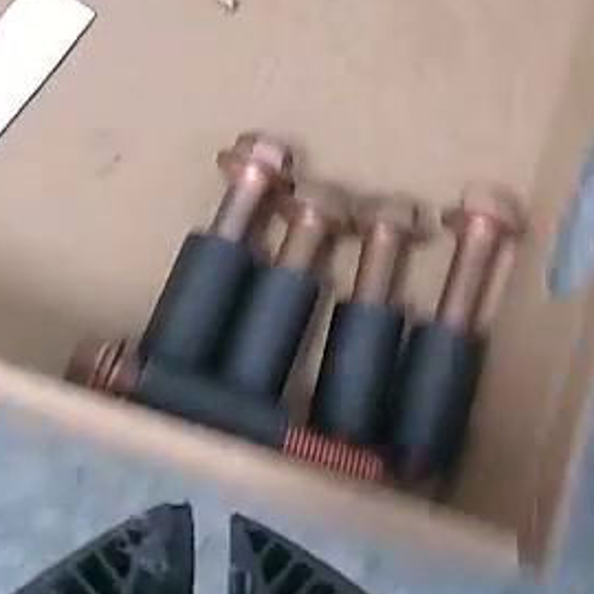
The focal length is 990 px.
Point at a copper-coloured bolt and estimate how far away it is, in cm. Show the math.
Location: (392, 225)
Edges: (391, 305), (394, 199)
Size in pixels = sqrt((394 - 391)^2 + (305 - 199)^2) = 106 px
Actual size: about 2.7 cm
Distance = focal length * actual size / size in pixels = 990 * 2.7 / 106 = 25.2 cm
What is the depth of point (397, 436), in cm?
24.6
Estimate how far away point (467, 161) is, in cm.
27.1
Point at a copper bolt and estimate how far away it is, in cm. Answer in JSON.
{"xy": [489, 218], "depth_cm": 26.3}
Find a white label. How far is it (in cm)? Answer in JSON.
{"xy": [45, 20], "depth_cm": 25.7}
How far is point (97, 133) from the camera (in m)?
0.26
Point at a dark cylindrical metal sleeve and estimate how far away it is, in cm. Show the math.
Location: (212, 269)
Edges: (171, 364), (224, 240)
Size in pixels = sqrt((224 - 171)^2 + (364 - 240)^2) = 135 px
Actual size: about 3.3 cm
Distance = focal length * actual size / size in pixels = 990 * 3.3 / 135 = 24.2 cm
